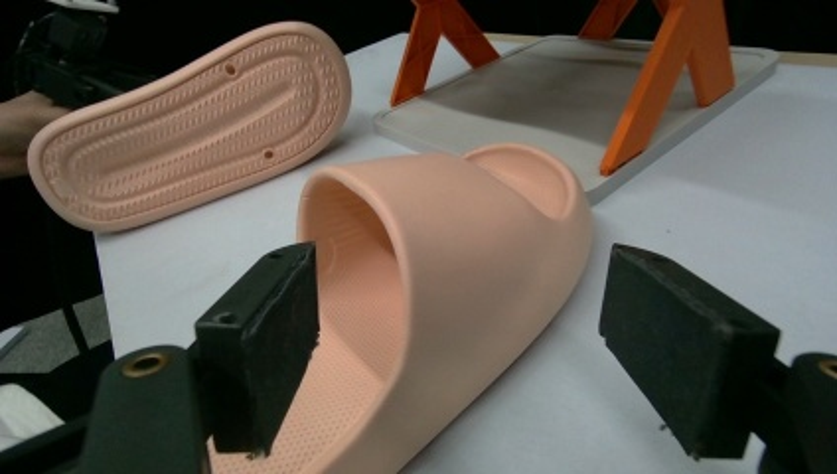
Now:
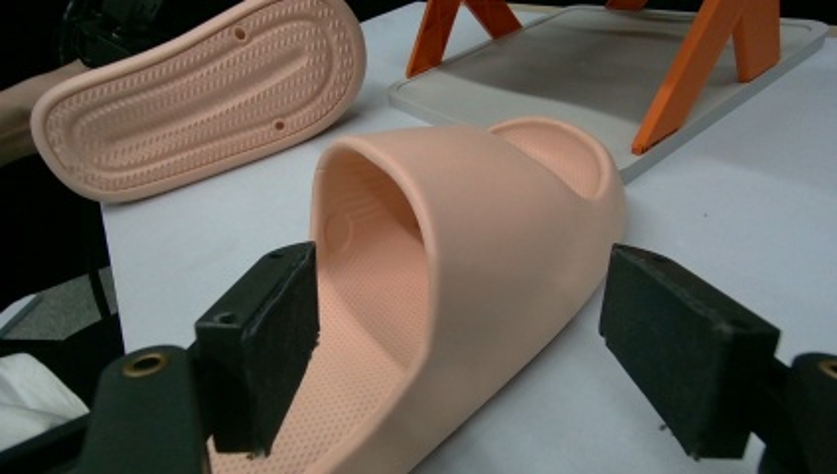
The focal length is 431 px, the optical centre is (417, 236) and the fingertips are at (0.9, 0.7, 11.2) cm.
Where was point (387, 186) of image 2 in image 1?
[367, 212]
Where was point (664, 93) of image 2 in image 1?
[626, 118]
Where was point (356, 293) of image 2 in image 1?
[340, 312]
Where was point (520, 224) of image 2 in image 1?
[489, 243]
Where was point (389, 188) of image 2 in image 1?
[369, 214]
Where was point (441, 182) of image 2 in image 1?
[413, 207]
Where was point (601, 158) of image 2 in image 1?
[567, 181]
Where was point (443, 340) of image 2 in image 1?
[419, 349]
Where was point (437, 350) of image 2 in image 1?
[413, 361]
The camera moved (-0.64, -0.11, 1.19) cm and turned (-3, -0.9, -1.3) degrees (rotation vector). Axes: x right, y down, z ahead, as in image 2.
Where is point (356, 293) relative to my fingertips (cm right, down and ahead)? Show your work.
In image 1: (340, 312)
Lens distortion: small
With the camera's turn undone = (340, 312) rotated by (3, 0.9, 1.3) degrees = (346, 287)
Shift in x = 346 - 356 = -10 px
Pixels from centre = 346 - 417 = -71 px
Depth = (focal length · move right - pixels from centre · move ahead) / shift = (431 · (-0.64) - (-71) · 1.19) / (-10) = (-275.84 - (-84.49)) / (-10) = -191.35 / (-10) = 19.1 cm
Right of the camera = (x - centre x) · depth / focal length = (356 - 417) · 19.1 / 431 = -2.7 cm
Down from the camera = (y - centre y) · depth / focal length = (293 - 236) · 19.1 / 431 = 2.5 cm
Offset = (right, down, depth) - fingertips = (-2.7, 2.5, 19.1) - (0.9, 0.7, 11.2) = (-3.6, 1.8, 7.9) cm
Would the fingertips close on that exact spot? no
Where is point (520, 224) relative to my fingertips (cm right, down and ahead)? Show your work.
In image 1: (489, 243)
Lens distortion: small
With the camera's turn undone = (489, 243) rotated by (3, 0.9, 1.3) degrees = (496, 222)
Shift in x = 496 - 520 = -24 px
Pixels from centre = 496 - 417 = 79 px
Depth = (focal length · move right - pixels from centre · move ahead) / shift = (431 · (-0.64) - 79 · 1.19) / (-24) = (-275.84 - 94.01) / (-24) = -369.85 / (-24) = 15.4 cm
Right of the camera = (x - centre x) · depth / focal length = (520 - 417) · 15.4 / 431 = 3.7 cm
Down from the camera = (y - centre y) · depth / focal length = (224 - 236) · 15.4 / 431 = -0.4 cm
Offset = (right, down, depth) - fingertips = (3.7, -0.4, 15.4) - (0.9, 0.7, 11.2) = (2.8, -1.1, 4.2) cm
Would the fingertips close on that exact spot? no
